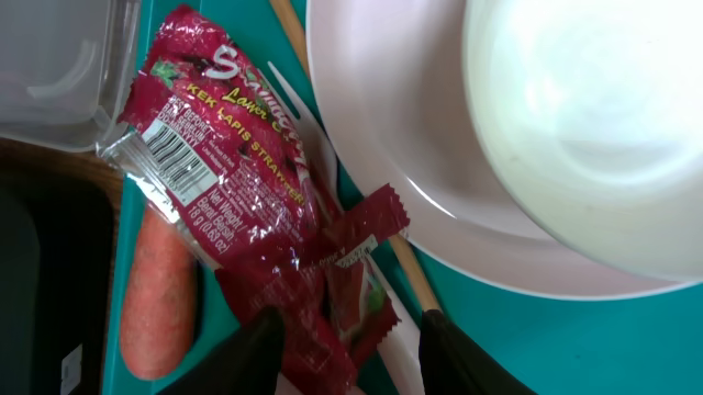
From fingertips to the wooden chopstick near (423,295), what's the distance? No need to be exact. 6 cm.
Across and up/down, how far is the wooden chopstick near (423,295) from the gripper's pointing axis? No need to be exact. 3 cm right, then 3 cm down.
